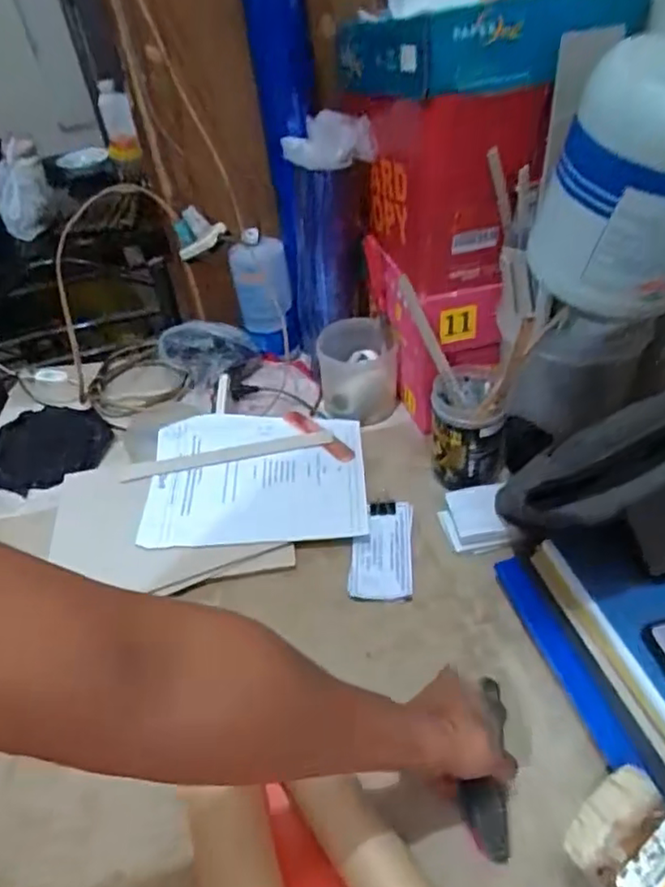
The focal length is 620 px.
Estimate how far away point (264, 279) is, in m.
0.914
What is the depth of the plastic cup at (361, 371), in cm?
88.6
